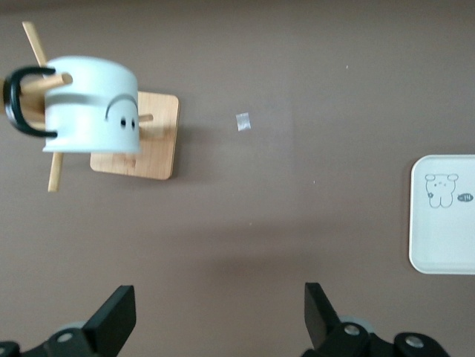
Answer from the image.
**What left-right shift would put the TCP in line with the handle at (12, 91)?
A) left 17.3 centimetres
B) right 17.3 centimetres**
A

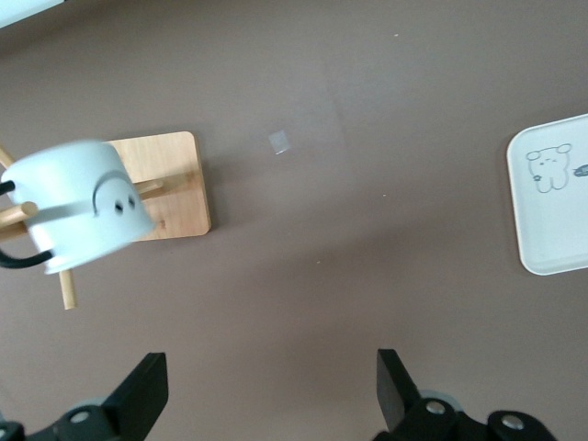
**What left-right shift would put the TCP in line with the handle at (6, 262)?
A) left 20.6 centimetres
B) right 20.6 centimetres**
A

